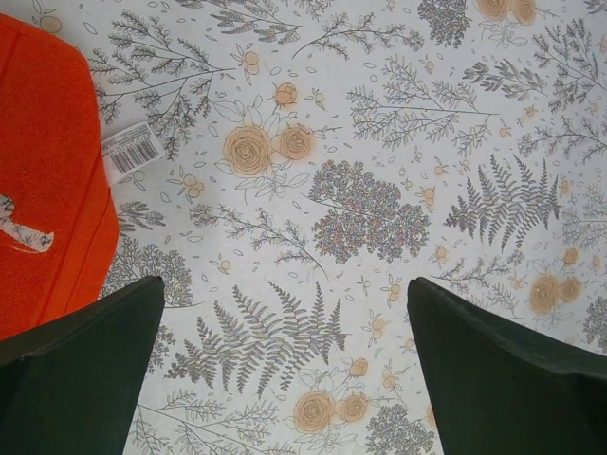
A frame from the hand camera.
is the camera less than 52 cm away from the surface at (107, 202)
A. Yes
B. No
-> A. Yes
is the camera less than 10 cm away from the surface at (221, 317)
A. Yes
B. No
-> B. No
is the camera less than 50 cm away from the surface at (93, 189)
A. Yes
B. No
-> A. Yes
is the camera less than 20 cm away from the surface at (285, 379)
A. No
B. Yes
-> A. No
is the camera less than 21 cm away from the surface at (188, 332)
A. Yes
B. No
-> B. No
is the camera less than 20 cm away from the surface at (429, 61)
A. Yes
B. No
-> B. No
